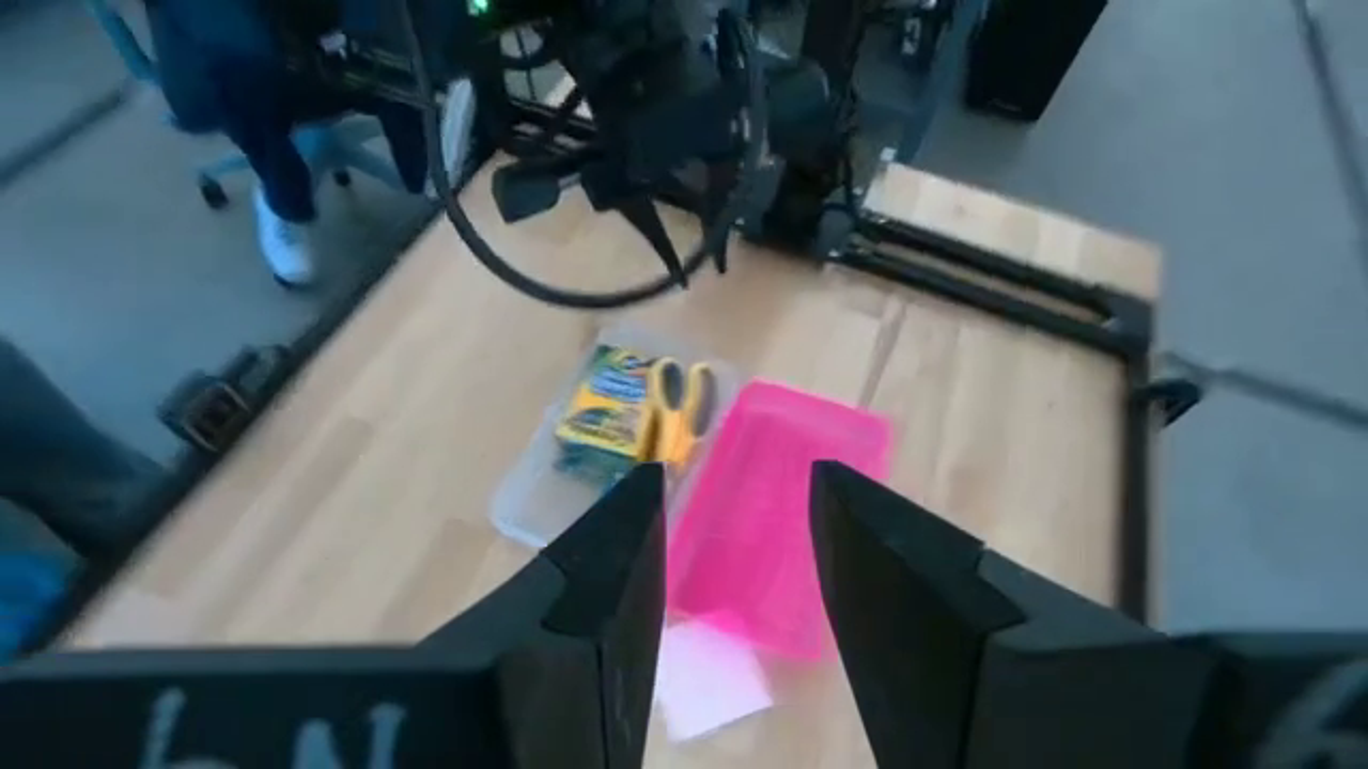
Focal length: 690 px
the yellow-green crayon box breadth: 6.6cm
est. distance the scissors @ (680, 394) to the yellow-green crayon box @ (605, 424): 7.1cm
